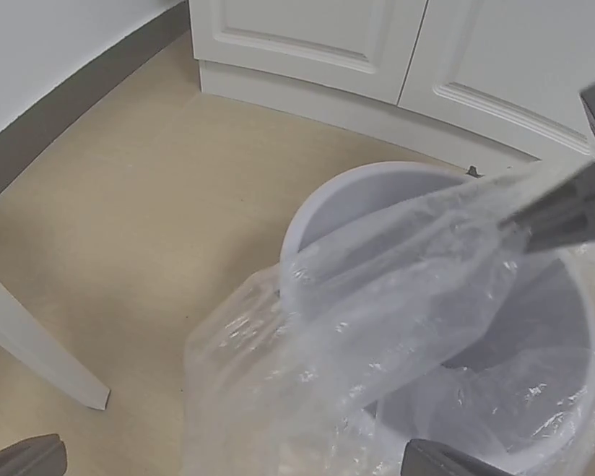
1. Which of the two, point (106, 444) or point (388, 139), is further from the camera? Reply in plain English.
Point (388, 139) is the farther one.
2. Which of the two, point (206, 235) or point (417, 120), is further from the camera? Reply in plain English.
Point (417, 120) is the farther one.
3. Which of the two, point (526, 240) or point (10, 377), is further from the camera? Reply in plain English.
Point (10, 377) is the farther one.
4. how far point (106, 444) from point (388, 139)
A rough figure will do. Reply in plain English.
Roughly 68 cm in a straight line.
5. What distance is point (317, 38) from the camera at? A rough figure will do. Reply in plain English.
60 cm from the camera.
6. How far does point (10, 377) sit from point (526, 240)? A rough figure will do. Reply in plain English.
Around 54 cm, point to point.
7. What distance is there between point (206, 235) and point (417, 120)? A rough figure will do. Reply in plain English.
Around 43 cm, point to point.
